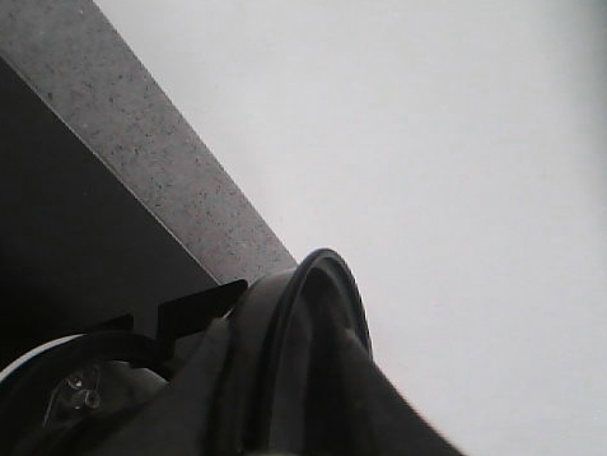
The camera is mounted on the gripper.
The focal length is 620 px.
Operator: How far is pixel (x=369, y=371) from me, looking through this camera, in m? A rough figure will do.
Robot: 0.10
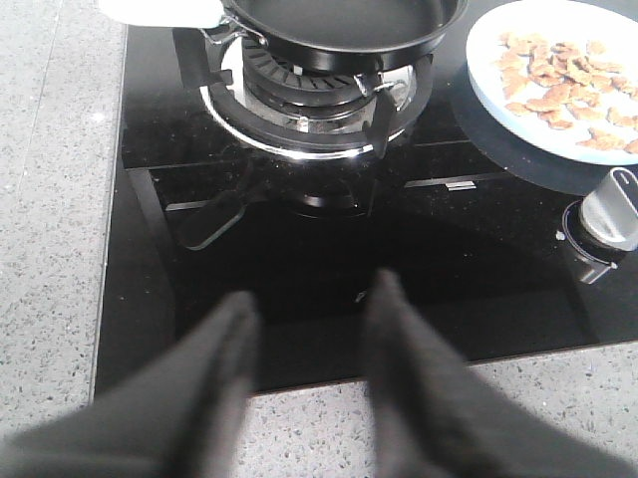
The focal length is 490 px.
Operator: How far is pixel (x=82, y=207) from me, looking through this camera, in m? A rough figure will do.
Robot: 0.32
